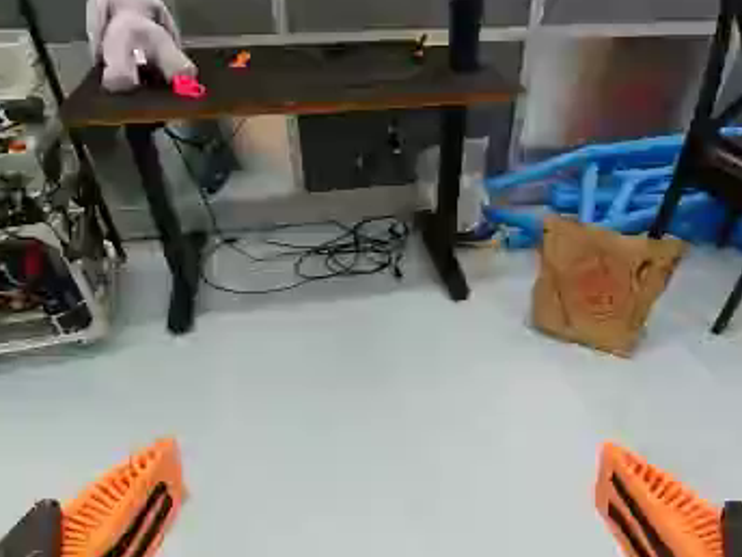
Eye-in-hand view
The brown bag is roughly 0.32 meters across.
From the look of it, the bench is 1.26 meters from the camera.
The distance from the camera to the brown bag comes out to 1.44 meters.
